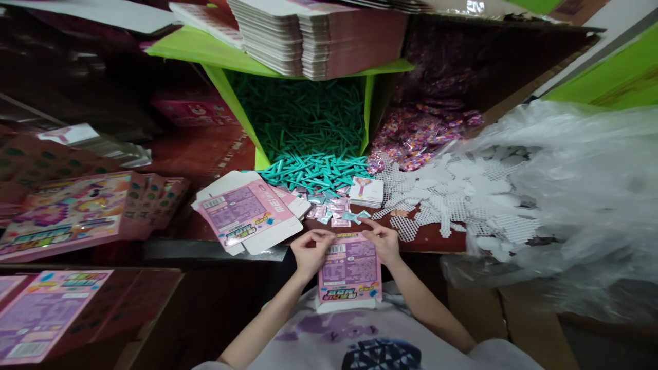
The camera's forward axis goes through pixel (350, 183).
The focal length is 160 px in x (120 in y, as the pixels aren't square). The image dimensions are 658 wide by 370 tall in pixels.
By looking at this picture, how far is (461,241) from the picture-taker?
0.476 m

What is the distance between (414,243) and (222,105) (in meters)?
0.871

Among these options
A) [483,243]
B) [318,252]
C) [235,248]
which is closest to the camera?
[318,252]

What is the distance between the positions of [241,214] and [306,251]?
0.230 meters

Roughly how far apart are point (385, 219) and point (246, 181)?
42.7 centimetres

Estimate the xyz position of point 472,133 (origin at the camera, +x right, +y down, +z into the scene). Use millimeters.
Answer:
(417, -227, 559)

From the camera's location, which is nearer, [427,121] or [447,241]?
[447,241]

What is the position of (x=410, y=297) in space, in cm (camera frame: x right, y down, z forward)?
(11.4, 28.5, 31.1)

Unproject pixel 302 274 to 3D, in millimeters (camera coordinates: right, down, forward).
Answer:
(-88, 218, 298)

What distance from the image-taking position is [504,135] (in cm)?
41.7

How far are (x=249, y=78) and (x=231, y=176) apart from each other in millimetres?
385

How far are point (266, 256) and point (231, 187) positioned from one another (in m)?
0.795

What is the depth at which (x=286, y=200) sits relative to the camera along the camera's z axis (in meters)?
0.453

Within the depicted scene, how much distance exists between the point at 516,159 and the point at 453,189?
0.271 metres

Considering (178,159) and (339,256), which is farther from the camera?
(178,159)

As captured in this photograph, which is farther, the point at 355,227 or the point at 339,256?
the point at 355,227

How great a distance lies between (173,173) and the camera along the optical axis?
51.2 centimetres

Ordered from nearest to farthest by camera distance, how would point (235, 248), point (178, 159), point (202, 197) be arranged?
point (235, 248) < point (202, 197) < point (178, 159)

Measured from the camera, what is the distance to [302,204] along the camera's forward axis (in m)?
0.452

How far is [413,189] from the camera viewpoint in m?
0.512

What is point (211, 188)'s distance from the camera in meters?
0.451

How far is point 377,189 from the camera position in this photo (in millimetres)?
479

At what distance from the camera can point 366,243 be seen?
337mm
